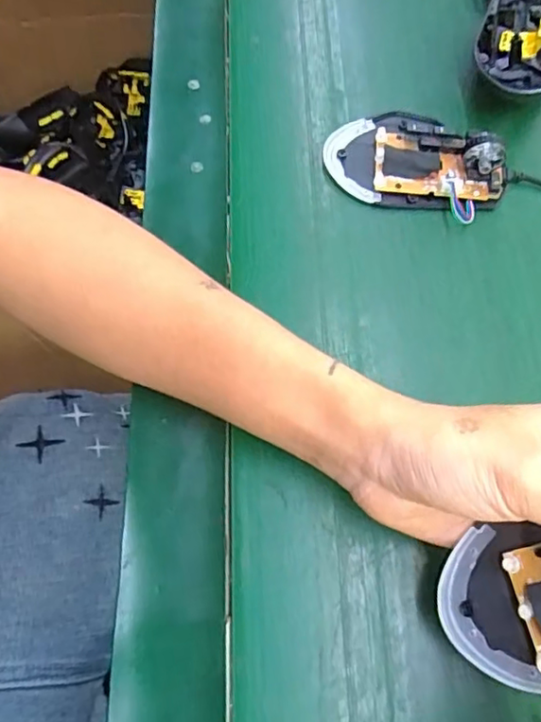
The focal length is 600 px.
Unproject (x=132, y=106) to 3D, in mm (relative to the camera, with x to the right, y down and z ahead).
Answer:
(-169, -319, 746)

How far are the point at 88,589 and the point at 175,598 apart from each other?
0.127m

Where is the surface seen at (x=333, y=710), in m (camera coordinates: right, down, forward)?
(0.029, 0.152, 0.265)

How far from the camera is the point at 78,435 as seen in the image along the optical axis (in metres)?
0.417

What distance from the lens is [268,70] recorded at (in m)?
0.401

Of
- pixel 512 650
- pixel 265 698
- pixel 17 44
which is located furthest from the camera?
pixel 17 44

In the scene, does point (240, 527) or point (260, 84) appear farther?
point (260, 84)

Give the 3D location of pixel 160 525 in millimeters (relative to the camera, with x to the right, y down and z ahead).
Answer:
(-52, 78, 294)

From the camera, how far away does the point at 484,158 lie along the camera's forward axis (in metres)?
0.345

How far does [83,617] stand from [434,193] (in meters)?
0.334

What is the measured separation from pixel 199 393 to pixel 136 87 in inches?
23.51

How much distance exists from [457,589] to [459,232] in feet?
0.670

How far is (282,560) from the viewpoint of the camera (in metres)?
0.286

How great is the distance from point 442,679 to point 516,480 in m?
0.120

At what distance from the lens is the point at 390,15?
1.367ft

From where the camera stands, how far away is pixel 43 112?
2.392ft

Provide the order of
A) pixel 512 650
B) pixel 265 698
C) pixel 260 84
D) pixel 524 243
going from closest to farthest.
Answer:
pixel 512 650 < pixel 265 698 < pixel 524 243 < pixel 260 84

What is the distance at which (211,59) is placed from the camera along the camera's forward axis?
0.401 metres

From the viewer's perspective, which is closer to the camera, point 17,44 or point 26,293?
point 26,293

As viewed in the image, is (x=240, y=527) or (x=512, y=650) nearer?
(x=512, y=650)

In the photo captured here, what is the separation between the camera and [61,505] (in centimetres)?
38.6

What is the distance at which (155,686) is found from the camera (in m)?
0.268

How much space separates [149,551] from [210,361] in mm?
97
